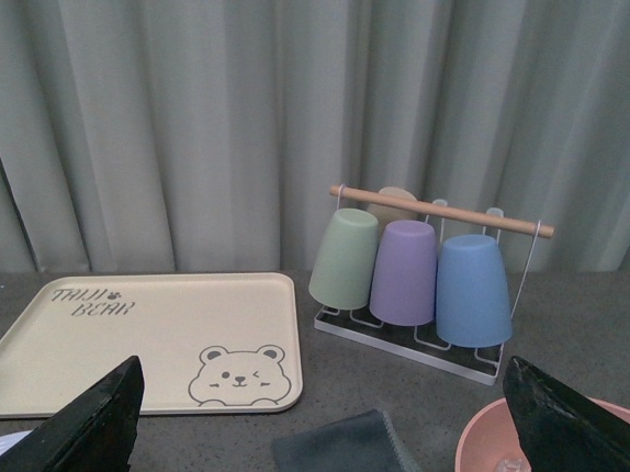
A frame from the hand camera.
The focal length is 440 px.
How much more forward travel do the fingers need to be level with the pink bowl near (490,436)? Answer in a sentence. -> Ignoring sideways offset, the pink bowl near (490,436) is ahead of the fingertips along the gripper's axis by 158 millimeters.
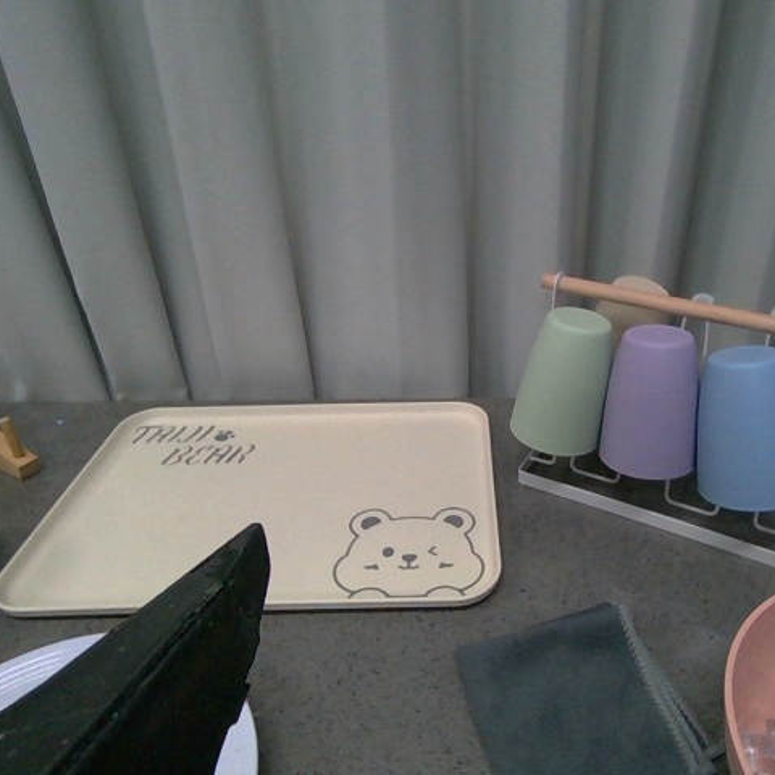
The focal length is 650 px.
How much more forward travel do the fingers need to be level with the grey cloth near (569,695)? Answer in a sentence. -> Ignoring sideways offset, the grey cloth near (569,695) is ahead of the fingertips along the gripper's axis by 173 millimeters.
